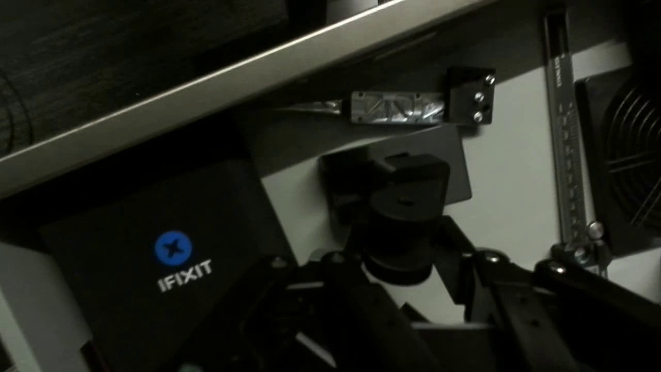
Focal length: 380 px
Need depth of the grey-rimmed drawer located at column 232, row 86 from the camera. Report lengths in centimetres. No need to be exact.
Roughly 18 centimetres.
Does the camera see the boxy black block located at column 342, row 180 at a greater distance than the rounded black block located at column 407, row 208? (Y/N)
Y
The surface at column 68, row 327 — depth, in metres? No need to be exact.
About 0.24 metres from the camera.
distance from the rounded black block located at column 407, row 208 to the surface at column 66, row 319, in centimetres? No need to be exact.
My estimate is 24 centimetres.
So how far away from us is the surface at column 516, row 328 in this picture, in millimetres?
Estimated at 87 millimetres.
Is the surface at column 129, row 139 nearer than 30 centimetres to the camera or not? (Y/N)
Y
